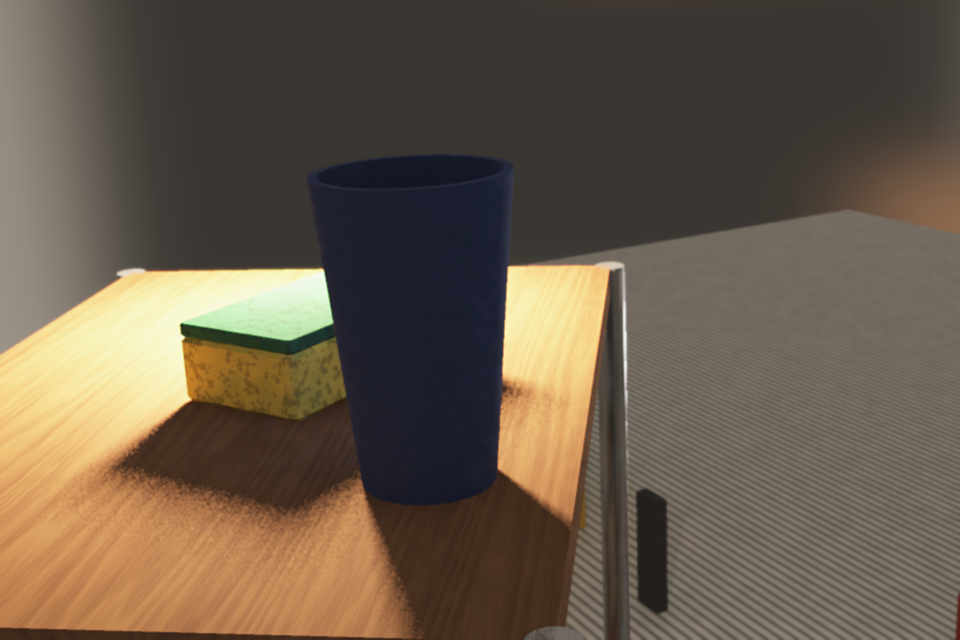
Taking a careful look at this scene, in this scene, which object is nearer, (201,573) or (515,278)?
(201,573)

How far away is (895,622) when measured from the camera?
9.083ft

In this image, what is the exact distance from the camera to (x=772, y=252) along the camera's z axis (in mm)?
6008

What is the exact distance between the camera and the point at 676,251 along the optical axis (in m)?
6.118

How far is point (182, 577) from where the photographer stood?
0.379 m

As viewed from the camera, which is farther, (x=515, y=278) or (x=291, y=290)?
(x=515, y=278)

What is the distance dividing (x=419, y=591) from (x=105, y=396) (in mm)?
231

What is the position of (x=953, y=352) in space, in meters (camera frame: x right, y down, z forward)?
(1.657, 0.114, 4.487)

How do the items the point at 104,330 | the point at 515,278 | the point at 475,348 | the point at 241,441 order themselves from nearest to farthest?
the point at 475,348 < the point at 241,441 < the point at 104,330 < the point at 515,278

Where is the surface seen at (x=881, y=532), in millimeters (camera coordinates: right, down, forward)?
(997, 528, 3182)

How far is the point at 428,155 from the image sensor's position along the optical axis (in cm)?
44.1

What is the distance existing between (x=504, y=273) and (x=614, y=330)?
0.315 m

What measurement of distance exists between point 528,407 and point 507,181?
0.129m

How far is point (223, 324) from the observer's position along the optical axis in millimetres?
515

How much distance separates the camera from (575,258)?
19.949 feet

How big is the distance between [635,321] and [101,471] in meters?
4.634

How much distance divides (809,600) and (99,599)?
106.48 inches

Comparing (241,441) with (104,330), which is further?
(104,330)

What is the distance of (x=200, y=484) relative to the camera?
0.446 metres

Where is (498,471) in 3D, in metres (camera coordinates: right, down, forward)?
(0.006, 0.052, 0.444)

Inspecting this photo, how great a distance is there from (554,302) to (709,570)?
251.3 cm

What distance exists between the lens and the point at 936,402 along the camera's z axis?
4027 mm

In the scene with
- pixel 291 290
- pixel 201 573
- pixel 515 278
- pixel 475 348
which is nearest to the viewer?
pixel 201 573
